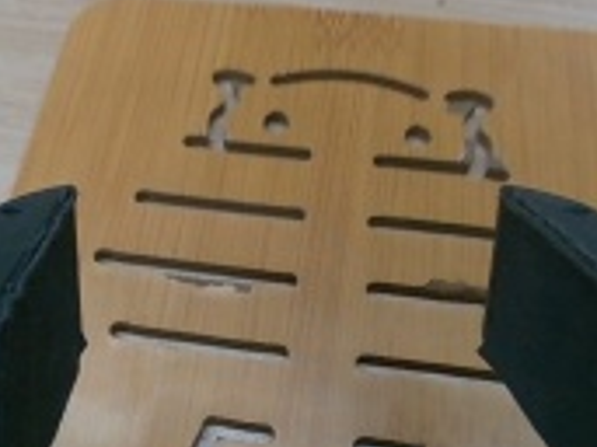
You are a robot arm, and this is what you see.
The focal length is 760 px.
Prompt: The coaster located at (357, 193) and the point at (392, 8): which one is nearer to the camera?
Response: the coaster located at (357, 193)

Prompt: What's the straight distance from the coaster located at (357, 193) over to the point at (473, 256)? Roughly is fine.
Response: approx. 27 mm

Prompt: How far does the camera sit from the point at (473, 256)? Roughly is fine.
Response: approx. 158 mm

